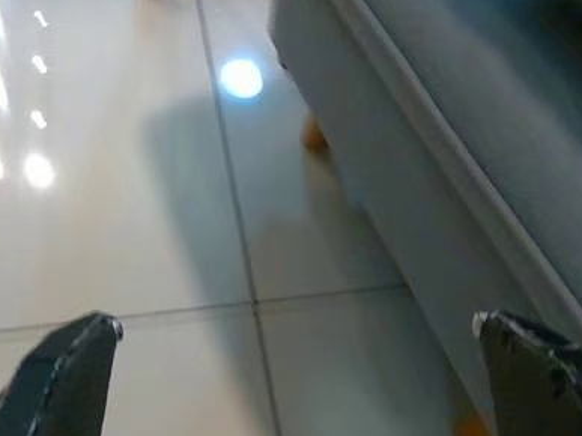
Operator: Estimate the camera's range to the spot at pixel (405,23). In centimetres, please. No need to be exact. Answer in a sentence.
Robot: From where the picture was taken, the spot at pixel (405,23) is about 40 cm away.
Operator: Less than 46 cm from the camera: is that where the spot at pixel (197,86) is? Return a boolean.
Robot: false
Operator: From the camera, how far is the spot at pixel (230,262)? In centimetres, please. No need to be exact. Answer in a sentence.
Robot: Judging by eye, the spot at pixel (230,262) is 70 cm from the camera.
